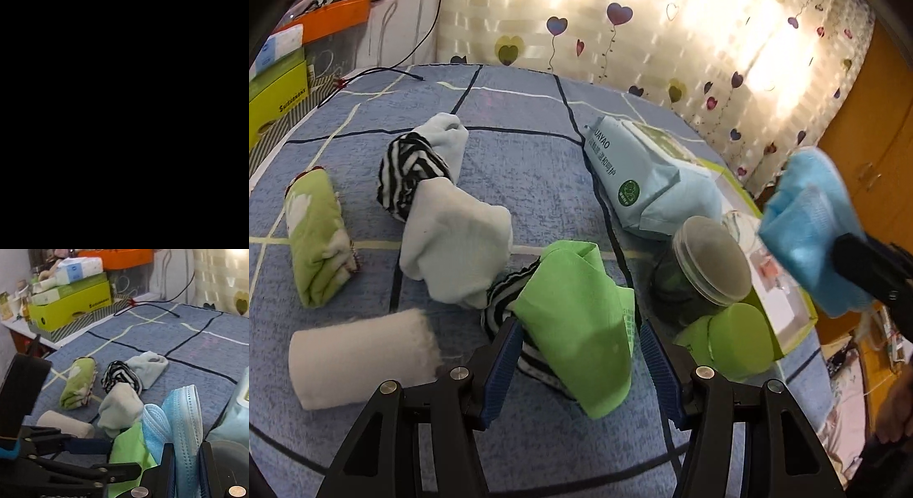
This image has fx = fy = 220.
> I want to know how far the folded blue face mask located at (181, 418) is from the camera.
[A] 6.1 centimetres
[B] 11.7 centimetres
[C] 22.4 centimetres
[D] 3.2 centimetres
B
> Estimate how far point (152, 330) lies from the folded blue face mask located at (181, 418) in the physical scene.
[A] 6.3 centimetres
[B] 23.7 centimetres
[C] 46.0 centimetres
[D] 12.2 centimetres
C
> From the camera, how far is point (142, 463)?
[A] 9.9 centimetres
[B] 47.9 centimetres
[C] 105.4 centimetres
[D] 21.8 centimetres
D
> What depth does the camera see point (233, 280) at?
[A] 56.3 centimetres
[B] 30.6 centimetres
A
